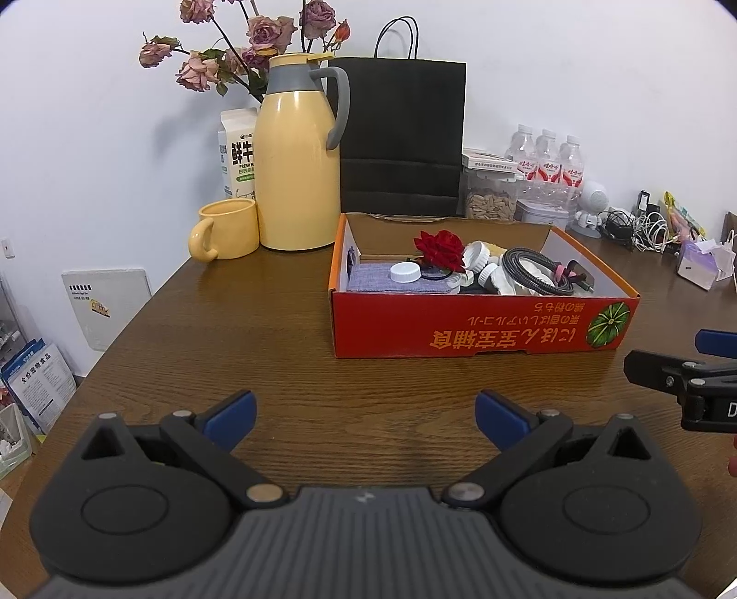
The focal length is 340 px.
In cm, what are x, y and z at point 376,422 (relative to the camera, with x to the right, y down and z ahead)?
(0.7, 8.9, 25.7)

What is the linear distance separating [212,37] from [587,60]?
0.878 m

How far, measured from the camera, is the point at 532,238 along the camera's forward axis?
19.48 inches

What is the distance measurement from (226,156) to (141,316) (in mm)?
322

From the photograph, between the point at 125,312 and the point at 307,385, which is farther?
the point at 125,312

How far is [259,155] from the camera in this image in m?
0.471

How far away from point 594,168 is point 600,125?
0.382 feet

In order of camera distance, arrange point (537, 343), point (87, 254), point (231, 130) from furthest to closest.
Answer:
point (87, 254)
point (231, 130)
point (537, 343)

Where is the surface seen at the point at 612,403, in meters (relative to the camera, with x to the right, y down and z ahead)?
(0.235, 0.091, 0.259)

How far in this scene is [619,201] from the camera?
710 millimetres

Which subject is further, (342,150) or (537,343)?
(342,150)

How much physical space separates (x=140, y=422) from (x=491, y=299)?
32.4 cm

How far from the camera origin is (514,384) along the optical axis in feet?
0.952

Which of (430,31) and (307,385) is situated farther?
(430,31)

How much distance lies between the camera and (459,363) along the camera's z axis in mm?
315

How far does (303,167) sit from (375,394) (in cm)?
35.3

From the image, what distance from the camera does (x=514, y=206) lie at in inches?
24.28

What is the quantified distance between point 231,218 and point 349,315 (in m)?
0.309

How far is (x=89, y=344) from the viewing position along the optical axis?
1010 mm

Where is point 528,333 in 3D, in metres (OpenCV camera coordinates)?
(0.157, 0.025, 0.307)

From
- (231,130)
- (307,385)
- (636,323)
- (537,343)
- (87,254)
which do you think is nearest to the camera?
(307,385)

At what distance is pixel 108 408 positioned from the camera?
0.246m

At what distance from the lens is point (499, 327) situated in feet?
0.988
